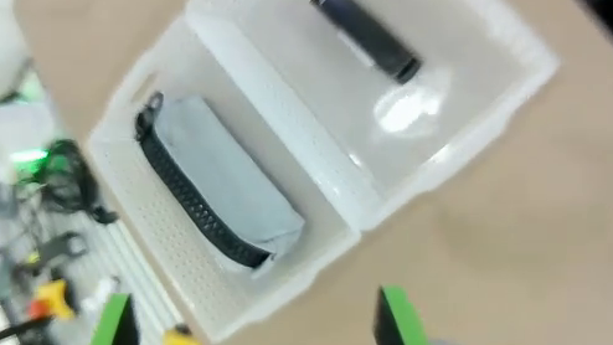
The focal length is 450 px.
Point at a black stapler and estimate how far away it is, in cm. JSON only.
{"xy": [364, 31], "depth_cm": 38.9}
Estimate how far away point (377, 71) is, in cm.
42.4
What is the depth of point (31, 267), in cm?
90.6
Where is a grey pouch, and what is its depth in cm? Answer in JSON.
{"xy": [215, 180], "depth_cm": 49.7}
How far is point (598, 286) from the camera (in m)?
0.327
